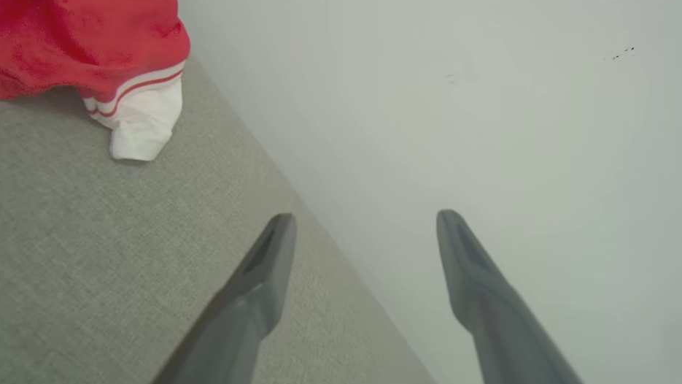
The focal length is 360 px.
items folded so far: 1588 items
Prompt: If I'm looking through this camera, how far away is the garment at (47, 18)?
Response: 0.217 metres

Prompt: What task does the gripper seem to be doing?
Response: It seems to be handling or getting ready to pick up a piece of clothing.

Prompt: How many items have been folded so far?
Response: So far, 1588 items have been folded.

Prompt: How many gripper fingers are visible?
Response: Two fingers

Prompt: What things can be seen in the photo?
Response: Red and white cloth, gripper fingers, grey surface, pale wall

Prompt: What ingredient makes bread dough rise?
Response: Yeast

